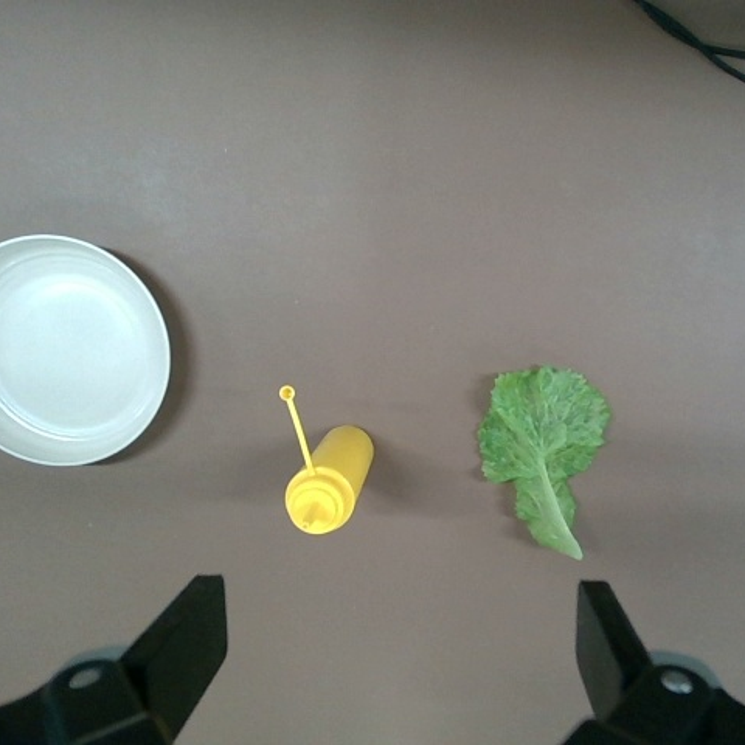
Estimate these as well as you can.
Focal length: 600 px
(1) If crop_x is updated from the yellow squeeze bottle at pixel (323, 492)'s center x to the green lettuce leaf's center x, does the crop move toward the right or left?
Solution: right
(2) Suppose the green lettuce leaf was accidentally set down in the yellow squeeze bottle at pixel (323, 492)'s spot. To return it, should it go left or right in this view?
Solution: right
